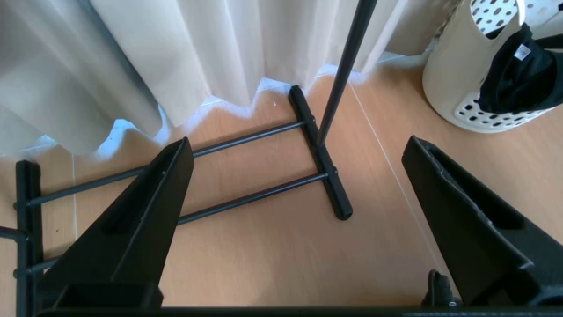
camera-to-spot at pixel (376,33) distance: 0.745 metres
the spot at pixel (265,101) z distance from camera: 0.873 metres
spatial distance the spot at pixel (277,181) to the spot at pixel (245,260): 0.213 metres
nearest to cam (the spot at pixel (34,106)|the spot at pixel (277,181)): the spot at pixel (34,106)
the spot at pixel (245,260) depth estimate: 0.694 metres
